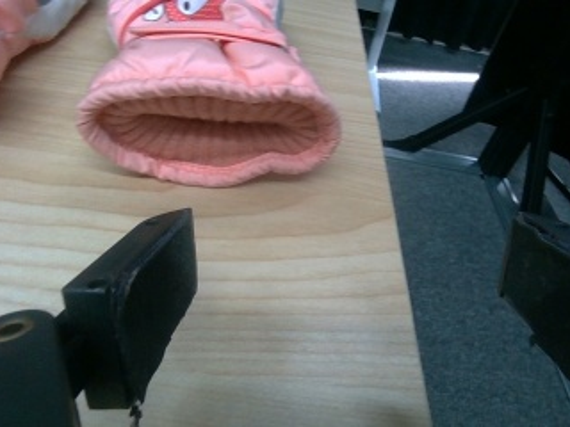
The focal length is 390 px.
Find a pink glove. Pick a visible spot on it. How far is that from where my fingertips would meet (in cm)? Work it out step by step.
Where the fingertips would meet: pixel (339, 235), depth ~ 11.2 cm
Pink glove: pixel (209, 112), depth ~ 14.5 cm
Ahead = object depth - fingertip depth = 14.5 - 11.2 = 3.3 cm
Right of the fingertips ~ -4.6 cm
Down from the fingertips ~ -4.4 cm
Straight-line distance = sqrt(ahead**2 + right**2 + down**2) = sqrt(3.3**2 + (-4.6)**2 + (-4.4)**2) = 7.2 cm
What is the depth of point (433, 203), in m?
1.150
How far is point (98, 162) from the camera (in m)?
0.168
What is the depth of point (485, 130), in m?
1.515
